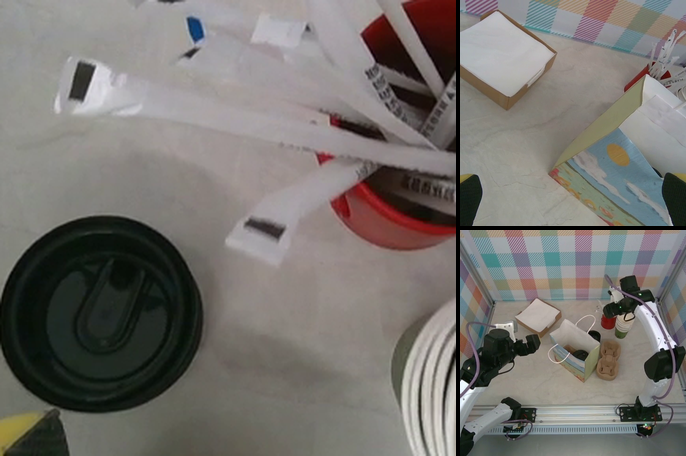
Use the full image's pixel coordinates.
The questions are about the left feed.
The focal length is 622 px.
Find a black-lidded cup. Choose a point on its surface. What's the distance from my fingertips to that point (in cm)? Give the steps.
Where the fingertips would meet: at (295, 444), depth: about 9.3 cm
Black-lidded cup: at (101, 314), depth: about 29.7 cm
Forward = object depth - fingertip depth = 29.7 - 9.3 = 20.4 cm
Right of the fingertips: about -9.0 cm
Down from the fingertips: about 1.5 cm
Total distance = sqrt(forward^2 + right^2 + down^2) = sqrt(20.4^2 + (-9.0)^2 + 1.5^2) = 22.3 cm
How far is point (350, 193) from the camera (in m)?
0.249
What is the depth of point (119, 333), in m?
0.295
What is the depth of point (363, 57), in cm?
20.9
